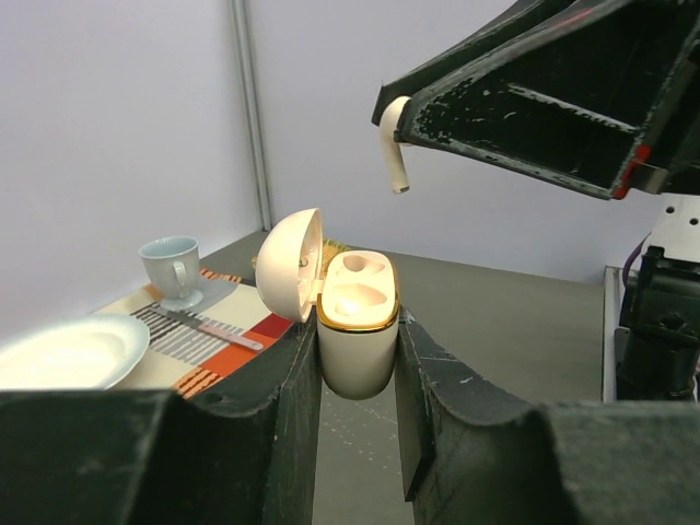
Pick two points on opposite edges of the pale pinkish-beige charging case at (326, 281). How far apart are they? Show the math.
True size ≈ 5.4 cm
Edge pixels: (281, 222), (393, 368)
Size in the image = √((393 - 281)² + (368 - 222)²) = 184 px
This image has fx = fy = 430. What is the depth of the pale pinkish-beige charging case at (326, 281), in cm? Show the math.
Depth = focal length · true size / size in the image = 430 · 5.4 / 184 = 12.6 cm
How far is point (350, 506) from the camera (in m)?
0.350
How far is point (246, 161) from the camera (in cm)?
96.4
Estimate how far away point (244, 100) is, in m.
0.923
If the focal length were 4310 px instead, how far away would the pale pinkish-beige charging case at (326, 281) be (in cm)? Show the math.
Depth = focal length · true size / size in the image = 4310 · 5.4 / 184 = 126.5 cm
